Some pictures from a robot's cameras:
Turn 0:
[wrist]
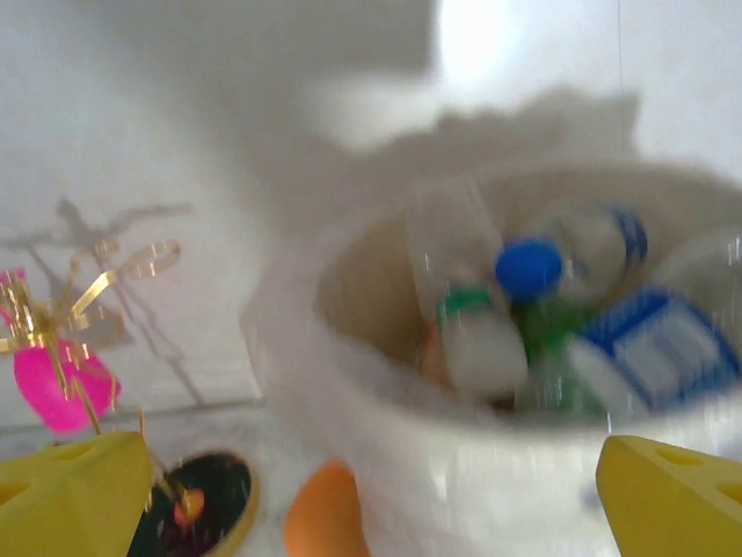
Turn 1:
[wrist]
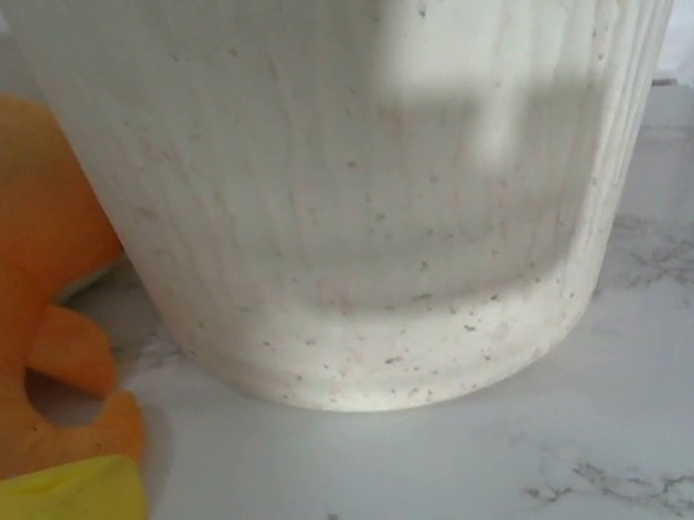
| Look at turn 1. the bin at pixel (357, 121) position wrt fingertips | 0.8 inches left, 1.7 inches up and 2.9 inches forward |
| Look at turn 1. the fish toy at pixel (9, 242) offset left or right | 6.5 inches left |
